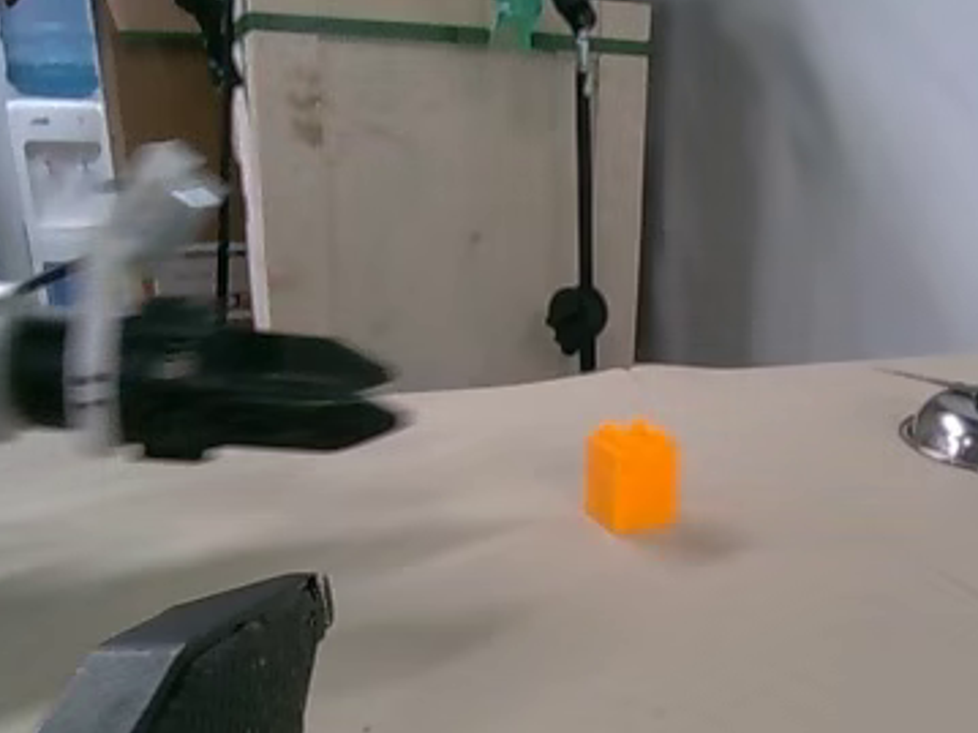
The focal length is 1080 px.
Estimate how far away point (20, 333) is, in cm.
38.5
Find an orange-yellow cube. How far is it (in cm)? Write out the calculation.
Location: (630, 456)
Edges: (632, 423), (632, 532)
Apparent size = 532 − 423 = 109 px
Actual size ≈ 5.0 cm
Depth = focal length × actual size ÷ apparent size = 1080 × 5.0 ÷ 109 = 49.5 cm
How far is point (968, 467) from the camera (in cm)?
62.2
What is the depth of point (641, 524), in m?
0.502
